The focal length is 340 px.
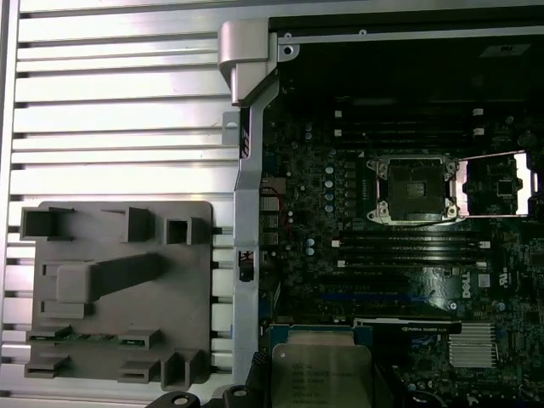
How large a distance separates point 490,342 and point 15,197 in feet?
1.864

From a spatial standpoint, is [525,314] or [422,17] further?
[525,314]

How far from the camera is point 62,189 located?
411 mm

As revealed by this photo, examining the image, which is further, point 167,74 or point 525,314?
point 167,74

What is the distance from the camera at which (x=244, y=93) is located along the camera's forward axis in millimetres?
227

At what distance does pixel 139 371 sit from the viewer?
0.359 meters

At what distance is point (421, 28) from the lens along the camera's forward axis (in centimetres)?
21.5

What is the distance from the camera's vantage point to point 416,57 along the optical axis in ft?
0.795

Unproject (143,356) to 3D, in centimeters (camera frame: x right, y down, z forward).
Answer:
(-14.5, 16.7, 37.8)

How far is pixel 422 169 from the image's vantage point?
1.145 ft

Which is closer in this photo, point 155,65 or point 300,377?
point 300,377

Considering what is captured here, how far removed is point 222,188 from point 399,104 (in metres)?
0.212

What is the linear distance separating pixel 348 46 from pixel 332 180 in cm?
15.7

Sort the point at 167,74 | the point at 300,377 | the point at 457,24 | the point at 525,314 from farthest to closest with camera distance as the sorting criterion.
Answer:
the point at 167,74 > the point at 525,314 > the point at 457,24 > the point at 300,377

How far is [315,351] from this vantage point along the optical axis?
14.5cm

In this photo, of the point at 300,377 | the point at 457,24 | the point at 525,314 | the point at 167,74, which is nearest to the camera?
the point at 300,377

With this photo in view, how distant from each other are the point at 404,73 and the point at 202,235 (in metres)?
0.254

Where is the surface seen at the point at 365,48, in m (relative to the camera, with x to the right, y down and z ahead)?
(0.064, -0.110, 0.229)

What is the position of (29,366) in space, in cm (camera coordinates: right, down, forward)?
(-26.9, 17.5, 36.9)

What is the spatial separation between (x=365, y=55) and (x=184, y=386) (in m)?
0.346

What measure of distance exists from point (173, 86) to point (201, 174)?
11.3 cm

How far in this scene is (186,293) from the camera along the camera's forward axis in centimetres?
38.1

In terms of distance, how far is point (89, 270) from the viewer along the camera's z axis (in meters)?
0.252
